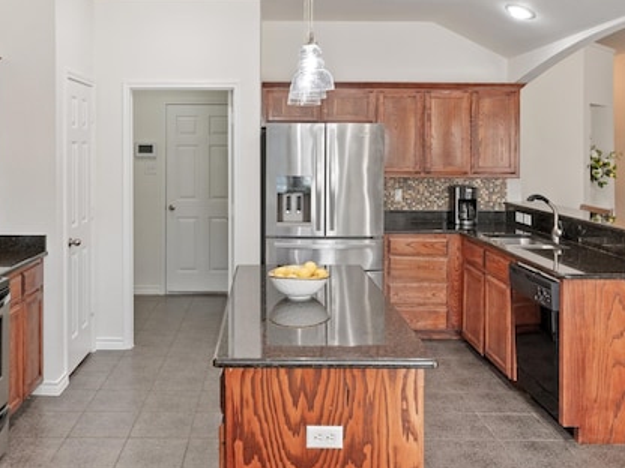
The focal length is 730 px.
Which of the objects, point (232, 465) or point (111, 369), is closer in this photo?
point (232, 465)

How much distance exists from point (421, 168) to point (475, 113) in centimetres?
64

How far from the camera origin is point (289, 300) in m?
3.14

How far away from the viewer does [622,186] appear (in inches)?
384

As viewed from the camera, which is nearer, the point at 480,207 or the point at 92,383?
the point at 92,383

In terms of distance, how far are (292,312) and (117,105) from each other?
305 centimetres

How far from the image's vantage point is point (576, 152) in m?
7.09

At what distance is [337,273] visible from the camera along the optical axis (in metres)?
3.97

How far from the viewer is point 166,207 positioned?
7.72m

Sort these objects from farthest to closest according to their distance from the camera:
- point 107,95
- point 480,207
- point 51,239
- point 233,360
point 480,207 → point 107,95 → point 51,239 → point 233,360

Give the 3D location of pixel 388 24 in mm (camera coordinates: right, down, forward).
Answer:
(646, -1798, 6313)

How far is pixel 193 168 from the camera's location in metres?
7.70

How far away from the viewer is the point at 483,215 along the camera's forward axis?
256 inches

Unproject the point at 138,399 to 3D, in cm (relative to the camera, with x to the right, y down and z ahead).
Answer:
(-104, 100, 436)

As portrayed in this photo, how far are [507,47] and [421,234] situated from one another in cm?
168

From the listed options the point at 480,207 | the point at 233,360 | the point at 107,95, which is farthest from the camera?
the point at 480,207

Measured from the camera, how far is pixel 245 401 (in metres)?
2.28

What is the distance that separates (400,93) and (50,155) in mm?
2975

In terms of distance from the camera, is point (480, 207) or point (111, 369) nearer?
point (111, 369)

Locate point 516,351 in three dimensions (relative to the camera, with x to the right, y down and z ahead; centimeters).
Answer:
(123, 72, 460)

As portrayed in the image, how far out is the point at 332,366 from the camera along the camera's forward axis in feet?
7.40

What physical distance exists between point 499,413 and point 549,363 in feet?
1.50

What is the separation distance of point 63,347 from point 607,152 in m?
6.08
